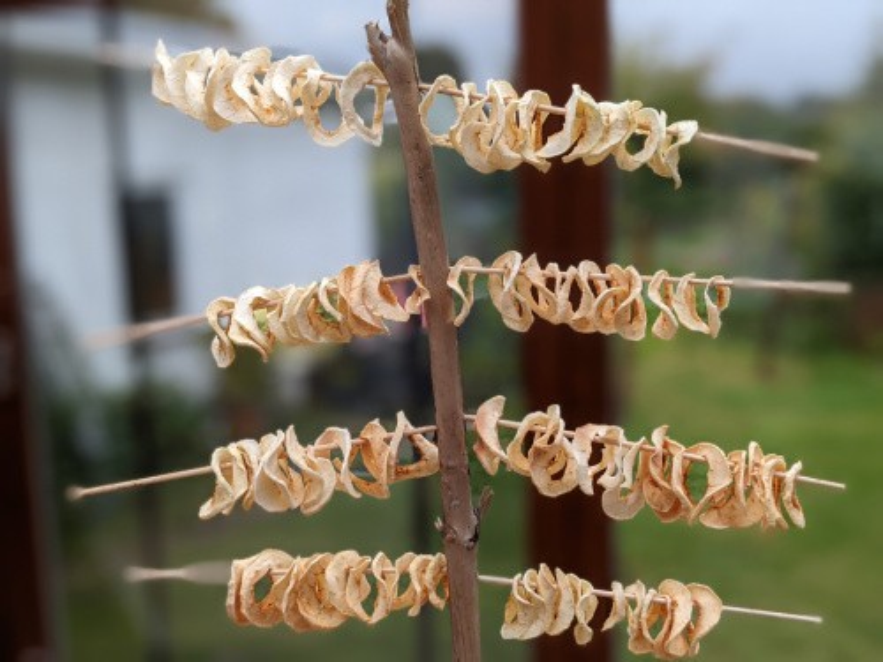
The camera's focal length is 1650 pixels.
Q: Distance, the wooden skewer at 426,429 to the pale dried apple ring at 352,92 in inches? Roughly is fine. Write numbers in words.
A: Five inches
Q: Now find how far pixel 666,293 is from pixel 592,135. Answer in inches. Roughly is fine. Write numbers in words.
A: Three inches
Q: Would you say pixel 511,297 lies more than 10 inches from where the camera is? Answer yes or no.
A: Yes
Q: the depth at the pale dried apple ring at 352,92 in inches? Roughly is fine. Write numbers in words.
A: Twenty-four inches
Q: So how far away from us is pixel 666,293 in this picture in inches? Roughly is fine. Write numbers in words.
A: Twenty-five inches
